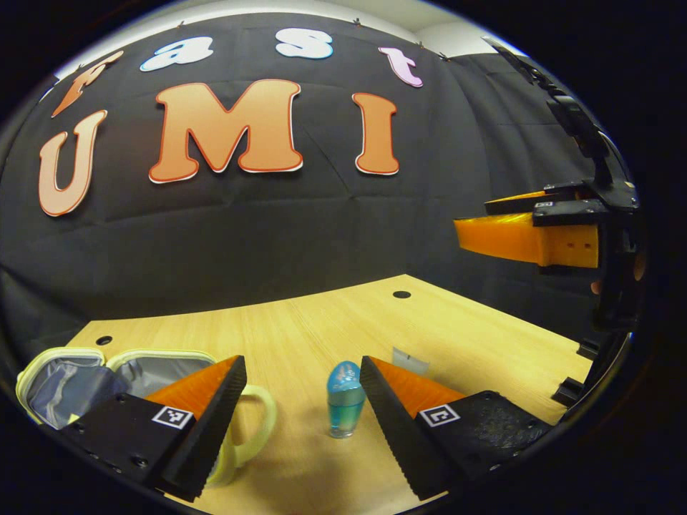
Q1. Which is the more distant of point (227, 185) and point (441, 281)?
A1. point (441, 281)

Q2. Distance of point (183, 236) from the lens?
A2. 47.7 cm

Q3. How much distance separates the camera from point (119, 298)?
A3. 42.0 cm

Q4. How far from the camera would you say point (347, 182) is?
A4. 63.9 cm

